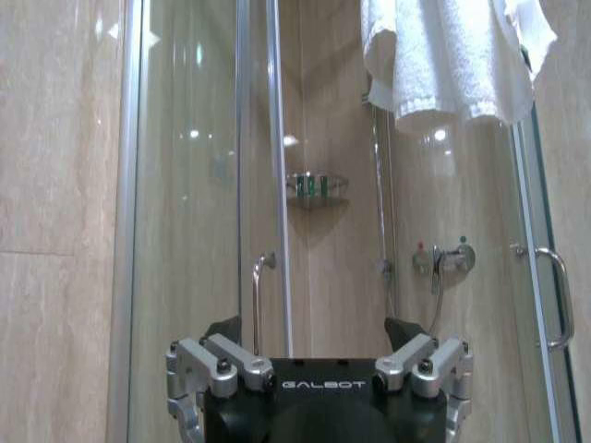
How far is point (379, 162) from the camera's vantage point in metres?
1.209

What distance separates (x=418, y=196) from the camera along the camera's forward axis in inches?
44.29

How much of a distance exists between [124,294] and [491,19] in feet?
2.488

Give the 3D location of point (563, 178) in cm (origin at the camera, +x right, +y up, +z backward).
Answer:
(76.3, 9.8, -89.6)

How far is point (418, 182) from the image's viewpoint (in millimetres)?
1130

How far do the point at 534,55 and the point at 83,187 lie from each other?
813mm

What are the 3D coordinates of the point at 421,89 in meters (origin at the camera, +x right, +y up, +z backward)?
(0.160, 0.137, -0.413)

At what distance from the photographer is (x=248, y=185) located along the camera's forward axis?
51.9cm

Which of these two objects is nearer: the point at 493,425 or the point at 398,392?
the point at 398,392

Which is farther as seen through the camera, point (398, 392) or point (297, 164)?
point (297, 164)

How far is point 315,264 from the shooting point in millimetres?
1339

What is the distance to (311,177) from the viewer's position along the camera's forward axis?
1285mm

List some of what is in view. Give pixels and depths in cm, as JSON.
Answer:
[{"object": "hanging towel", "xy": [452, 55], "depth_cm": 37.8}]

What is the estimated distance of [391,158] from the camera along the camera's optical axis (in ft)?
3.912

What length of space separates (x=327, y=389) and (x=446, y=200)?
3.526 ft

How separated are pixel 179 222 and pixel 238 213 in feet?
0.552

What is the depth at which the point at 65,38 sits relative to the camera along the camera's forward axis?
25.76 inches

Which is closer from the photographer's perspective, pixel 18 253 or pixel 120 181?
pixel 18 253
